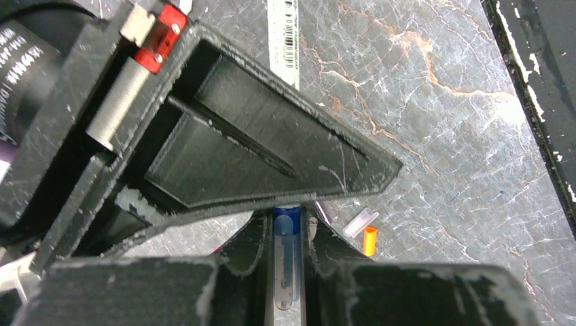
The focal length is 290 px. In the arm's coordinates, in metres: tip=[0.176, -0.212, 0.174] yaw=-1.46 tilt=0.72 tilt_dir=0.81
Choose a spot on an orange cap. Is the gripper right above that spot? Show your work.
Orange cap: at (371, 231)
Going straight down, the gripper lands at: (372, 131)
Error right in the picture ≈ 0.009 m
Error up in the picture ≈ -0.107 m
Picture right, in the arm's axes = (cos(yaw), sin(yaw)) = (cos(-1.46), sin(-1.46)) = (0.111, -0.994)
Picture up, in the arm's axes = (-sin(yaw), cos(yaw)) = (0.994, 0.111)
Move = error right · picture right + error up · picture up = 0.009 · (0.111, -0.994) + (-0.107) · (0.994, 0.111) = (-0.105, -0.021) m
Goal = tip + move = (0.176, -0.212) + (-0.105, -0.021) = (0.071, -0.233) m
Distance to move = √((-0.105)² + (-0.021)²) = 0.107 m
Lined up (within 0.02 m)? 0.107 ≥ 0.02, so no
